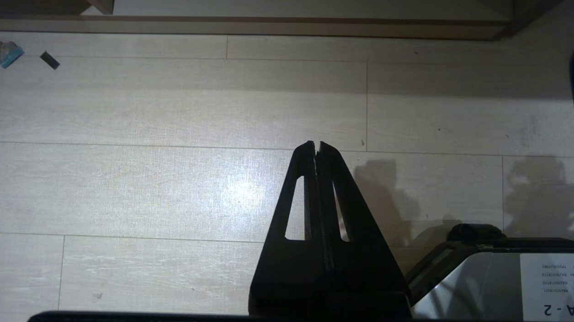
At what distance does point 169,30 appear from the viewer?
641 millimetres

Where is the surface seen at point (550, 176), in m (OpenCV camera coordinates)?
(0.553, 0.032, 0.610)

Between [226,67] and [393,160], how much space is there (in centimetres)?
41.3

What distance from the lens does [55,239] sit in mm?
636

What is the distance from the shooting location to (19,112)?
0.661 metres

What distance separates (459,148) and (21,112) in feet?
3.144

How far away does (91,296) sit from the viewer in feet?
2.043

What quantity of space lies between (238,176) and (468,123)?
50.1cm

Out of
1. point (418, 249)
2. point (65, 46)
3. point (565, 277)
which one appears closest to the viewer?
point (565, 277)

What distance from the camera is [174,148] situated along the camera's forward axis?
0.641m

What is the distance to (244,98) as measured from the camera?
0.645 metres

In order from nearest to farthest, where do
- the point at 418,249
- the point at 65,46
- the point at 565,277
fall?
the point at 565,277, the point at 418,249, the point at 65,46

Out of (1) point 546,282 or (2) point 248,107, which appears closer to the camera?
(1) point 546,282

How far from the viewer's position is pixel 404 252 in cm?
60.9

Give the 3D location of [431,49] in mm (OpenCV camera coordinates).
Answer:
(314, -242, 638)

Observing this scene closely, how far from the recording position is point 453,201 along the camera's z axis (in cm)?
61.4

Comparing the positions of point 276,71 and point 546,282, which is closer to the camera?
point 546,282

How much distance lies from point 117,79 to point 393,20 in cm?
59.4

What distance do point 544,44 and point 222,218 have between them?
78.0 centimetres

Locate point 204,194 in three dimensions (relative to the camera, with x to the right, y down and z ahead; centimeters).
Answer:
(-17.4, 7.2, 63.0)

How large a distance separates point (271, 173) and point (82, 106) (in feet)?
1.456

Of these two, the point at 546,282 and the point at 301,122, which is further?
the point at 301,122

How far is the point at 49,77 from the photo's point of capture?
664mm
